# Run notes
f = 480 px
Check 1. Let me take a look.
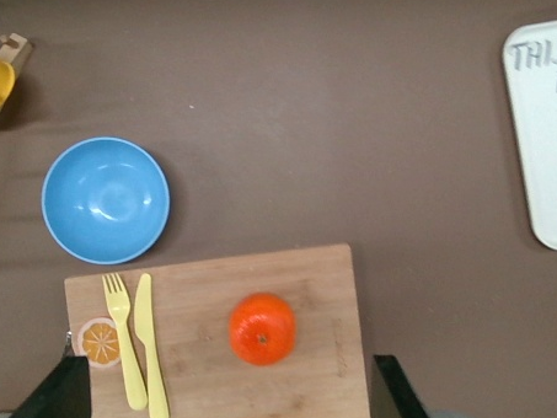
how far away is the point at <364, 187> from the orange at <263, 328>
~20.1 centimetres

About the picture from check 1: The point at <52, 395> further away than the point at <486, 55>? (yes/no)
no

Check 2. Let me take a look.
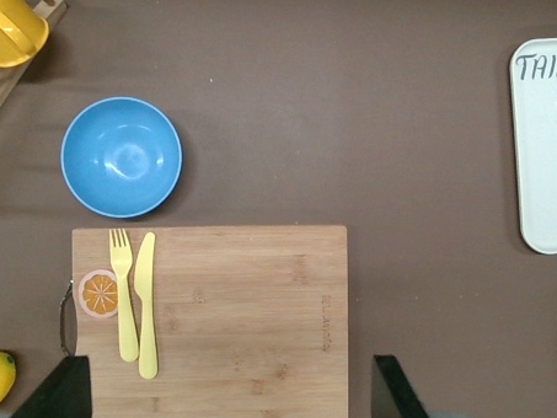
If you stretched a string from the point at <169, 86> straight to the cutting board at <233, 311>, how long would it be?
~28.4 centimetres

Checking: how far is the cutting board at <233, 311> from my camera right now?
~57.5 centimetres

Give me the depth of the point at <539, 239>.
~60.3 centimetres

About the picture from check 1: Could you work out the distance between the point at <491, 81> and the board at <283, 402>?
~44.7 centimetres

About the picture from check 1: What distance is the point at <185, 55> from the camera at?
~54.7 centimetres

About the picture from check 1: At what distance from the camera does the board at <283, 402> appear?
~55.7 centimetres

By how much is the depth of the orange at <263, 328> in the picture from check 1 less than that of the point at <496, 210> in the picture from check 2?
10.8 centimetres

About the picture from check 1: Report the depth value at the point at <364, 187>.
~56.3 centimetres

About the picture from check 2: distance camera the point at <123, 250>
~56.2 centimetres

